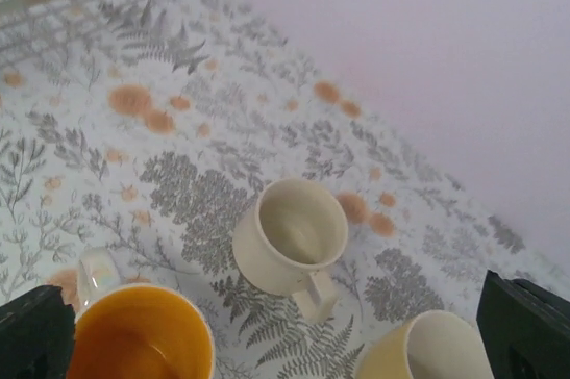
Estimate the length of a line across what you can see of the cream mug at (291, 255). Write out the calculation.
Actual size ≈ 10.6 cm
Opposite edges: (268, 292), (332, 195)
Size in the image = √((332 - 268)² + (292 - 195)²) = 116 px
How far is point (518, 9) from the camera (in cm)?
45.6
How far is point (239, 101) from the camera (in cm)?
55.8
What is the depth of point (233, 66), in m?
0.592
